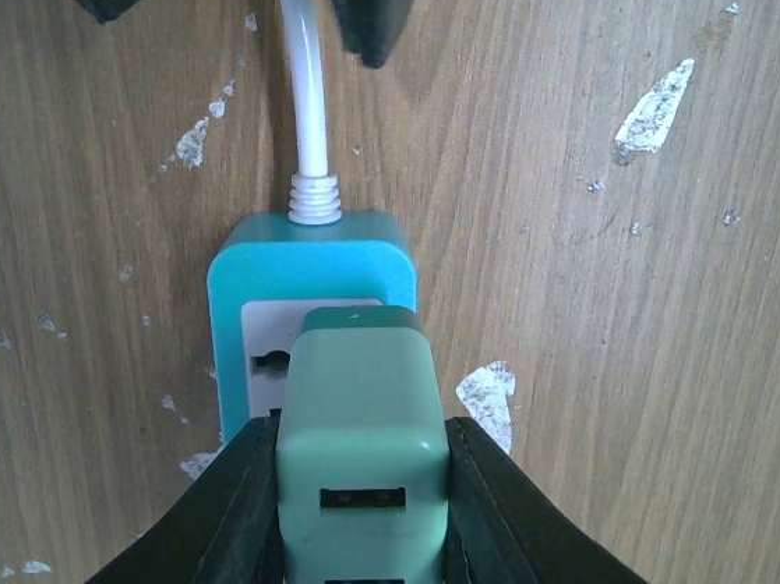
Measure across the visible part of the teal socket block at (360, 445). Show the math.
Physical size: about 2.4 cm
Edge pixels: (276, 445), (447, 445)
Apparent size = 447 - 276 = 171 px
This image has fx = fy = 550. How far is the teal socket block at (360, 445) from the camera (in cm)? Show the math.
Distance from the camera = focal length * physical size / apparent size = 550 * 2.4 / 171 = 7.7 cm
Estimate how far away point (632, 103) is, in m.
0.148
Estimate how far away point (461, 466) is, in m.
0.076
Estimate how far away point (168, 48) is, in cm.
14.0
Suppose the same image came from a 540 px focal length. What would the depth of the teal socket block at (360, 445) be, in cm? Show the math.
Distance from the camera = focal length * physical size / apparent size = 540 * 2.4 / 171 = 7.6 cm
